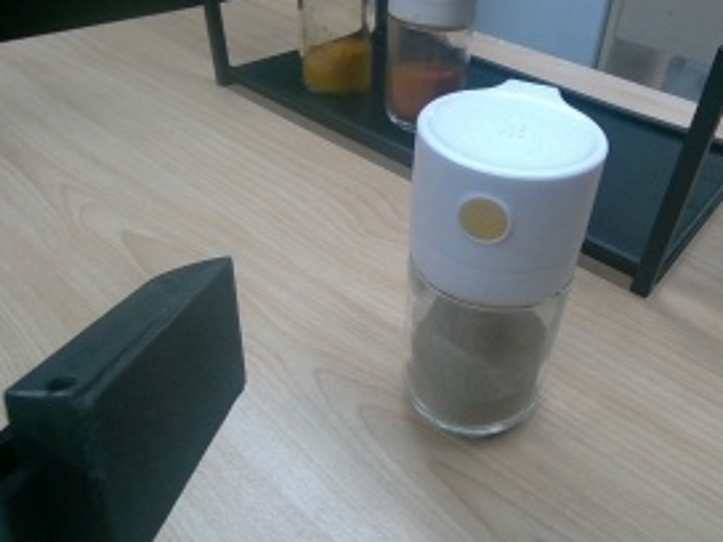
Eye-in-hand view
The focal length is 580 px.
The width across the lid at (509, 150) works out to 5.9 cm.
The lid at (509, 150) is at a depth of 18.7 cm.
